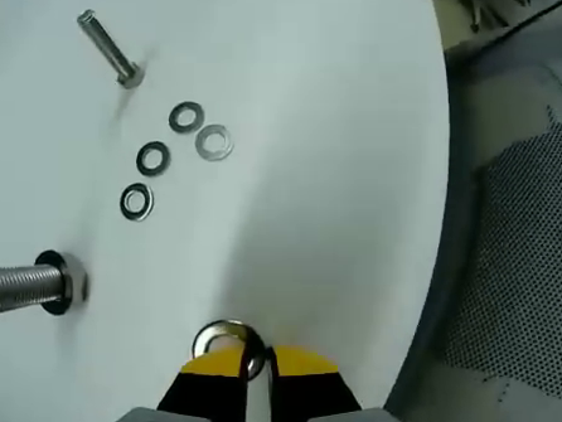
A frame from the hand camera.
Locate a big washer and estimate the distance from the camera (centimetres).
(223, 330), 11.8 cm
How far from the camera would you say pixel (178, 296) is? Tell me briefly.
About 12.0 cm.
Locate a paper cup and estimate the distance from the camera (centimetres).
The camera can't see the paper cup from here.
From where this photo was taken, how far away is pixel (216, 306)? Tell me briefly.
12.1 cm from the camera.
